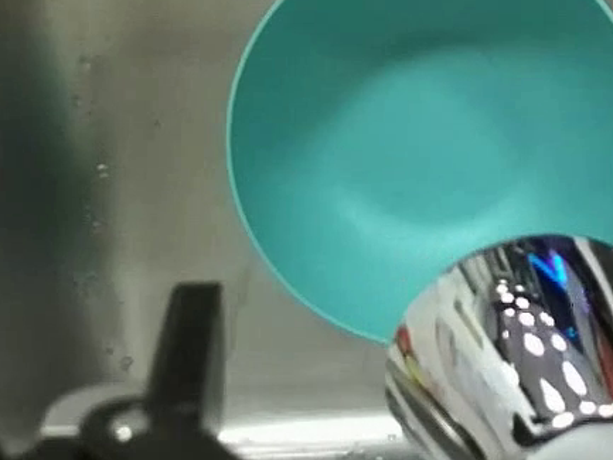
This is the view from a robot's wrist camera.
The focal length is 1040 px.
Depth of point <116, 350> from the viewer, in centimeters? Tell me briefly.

Point <116, 350> has a depth from the camera of 50.5 centimeters.

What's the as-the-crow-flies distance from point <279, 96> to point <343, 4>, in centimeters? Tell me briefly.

From point <279, 96> to point <343, 4> it is 4.7 centimeters.

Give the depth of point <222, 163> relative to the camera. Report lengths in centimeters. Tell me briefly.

The depth of point <222, 163> is 49.7 centimeters.

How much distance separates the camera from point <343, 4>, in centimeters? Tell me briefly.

Measured from the camera, point <343, 4> is 43.5 centimeters away.

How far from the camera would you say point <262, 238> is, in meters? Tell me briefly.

The camera is separated from point <262, 238> by 0.434 meters.

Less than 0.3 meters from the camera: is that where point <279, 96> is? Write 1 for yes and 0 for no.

0

